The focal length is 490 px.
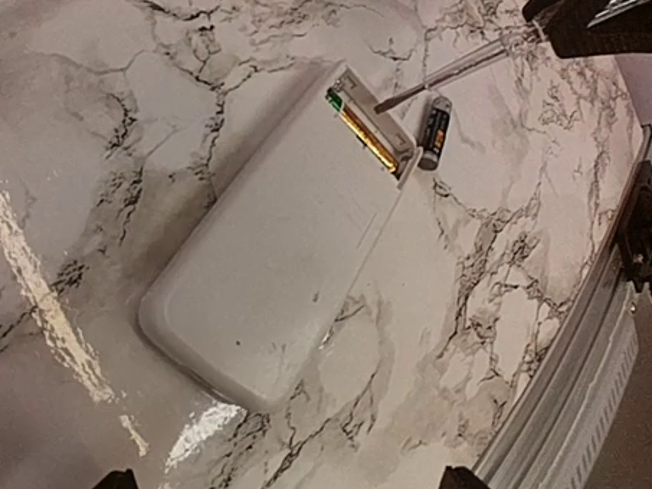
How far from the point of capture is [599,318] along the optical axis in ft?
1.123

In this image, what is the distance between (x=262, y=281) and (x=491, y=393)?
157mm

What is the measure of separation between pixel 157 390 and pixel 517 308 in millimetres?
205

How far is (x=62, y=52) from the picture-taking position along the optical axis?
13.1cm

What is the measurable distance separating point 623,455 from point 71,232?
1.506ft

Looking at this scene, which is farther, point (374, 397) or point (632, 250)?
point (632, 250)

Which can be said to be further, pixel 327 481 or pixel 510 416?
pixel 510 416

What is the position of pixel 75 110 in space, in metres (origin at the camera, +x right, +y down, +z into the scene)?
(-0.076, -0.042, 0.132)

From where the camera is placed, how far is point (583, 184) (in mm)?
359

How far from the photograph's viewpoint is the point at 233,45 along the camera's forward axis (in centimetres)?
17.1

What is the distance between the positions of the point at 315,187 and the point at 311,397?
0.074m

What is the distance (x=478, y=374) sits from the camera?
232 millimetres

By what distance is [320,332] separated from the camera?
153 mm

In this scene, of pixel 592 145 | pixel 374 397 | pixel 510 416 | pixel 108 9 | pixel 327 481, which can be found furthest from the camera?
pixel 592 145

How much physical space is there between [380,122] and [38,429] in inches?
6.58

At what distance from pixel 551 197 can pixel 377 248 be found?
180 mm

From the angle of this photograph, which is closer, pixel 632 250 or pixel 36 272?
pixel 36 272

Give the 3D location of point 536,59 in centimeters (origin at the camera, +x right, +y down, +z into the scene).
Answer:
(16.8, -14.4, 34.2)

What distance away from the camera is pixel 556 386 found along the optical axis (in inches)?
11.22

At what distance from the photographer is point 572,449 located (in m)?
0.289

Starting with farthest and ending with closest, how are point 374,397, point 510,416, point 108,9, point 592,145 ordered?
point 592,145 > point 510,416 > point 374,397 > point 108,9

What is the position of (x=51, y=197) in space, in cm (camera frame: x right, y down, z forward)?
(-7.9, -1.4, 12.4)

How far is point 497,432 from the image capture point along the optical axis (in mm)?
238
